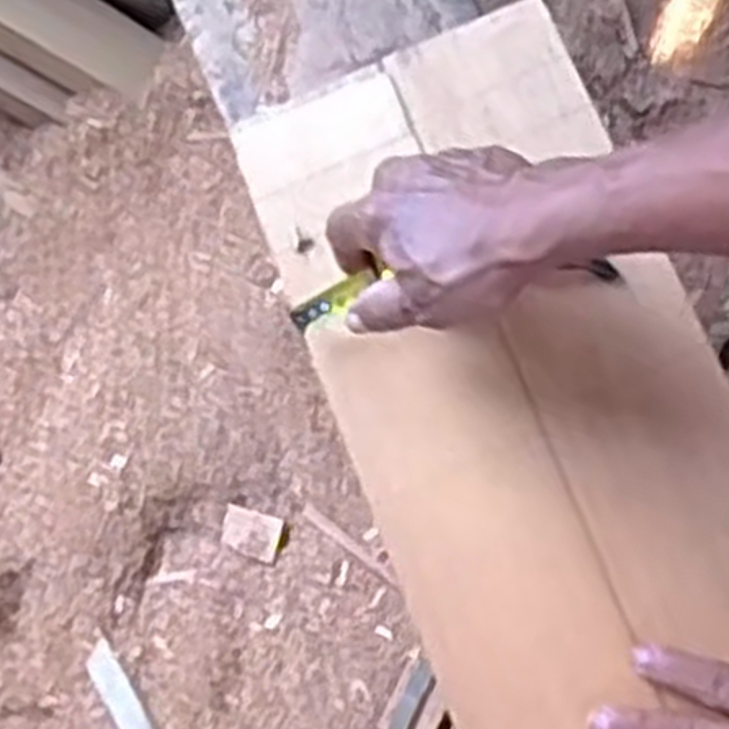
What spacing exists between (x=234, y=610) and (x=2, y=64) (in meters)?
0.586

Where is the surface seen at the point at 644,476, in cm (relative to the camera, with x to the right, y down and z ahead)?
(15.3, 6.0, 69.7)

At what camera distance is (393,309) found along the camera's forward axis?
0.638 m

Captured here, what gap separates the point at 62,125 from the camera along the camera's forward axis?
1.297 meters

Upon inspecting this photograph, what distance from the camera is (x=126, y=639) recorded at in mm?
1041

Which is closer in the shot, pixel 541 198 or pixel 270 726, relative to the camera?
pixel 541 198

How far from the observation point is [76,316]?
1199mm

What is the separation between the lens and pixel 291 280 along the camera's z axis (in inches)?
29.23

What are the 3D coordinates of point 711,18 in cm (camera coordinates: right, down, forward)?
(39.6, -39.3, 139.5)

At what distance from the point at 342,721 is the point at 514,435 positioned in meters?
0.341

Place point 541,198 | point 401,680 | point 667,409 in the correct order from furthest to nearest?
point 401,680
point 667,409
point 541,198

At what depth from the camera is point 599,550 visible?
696 millimetres

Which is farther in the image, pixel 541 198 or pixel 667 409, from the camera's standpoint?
pixel 667 409

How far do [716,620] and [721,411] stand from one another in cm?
10.9

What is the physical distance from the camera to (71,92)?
129.7 cm

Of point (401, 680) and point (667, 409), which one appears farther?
point (401, 680)

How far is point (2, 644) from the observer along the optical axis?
1.097 m

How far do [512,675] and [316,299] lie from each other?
8.94 inches

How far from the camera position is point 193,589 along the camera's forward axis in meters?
1.061

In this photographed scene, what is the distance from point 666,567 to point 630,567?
0.063 ft

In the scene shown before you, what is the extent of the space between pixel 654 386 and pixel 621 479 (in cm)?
5.4

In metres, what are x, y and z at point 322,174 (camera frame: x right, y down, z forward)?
(-0.025, -0.114, 0.758)

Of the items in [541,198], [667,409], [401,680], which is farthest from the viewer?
[401,680]
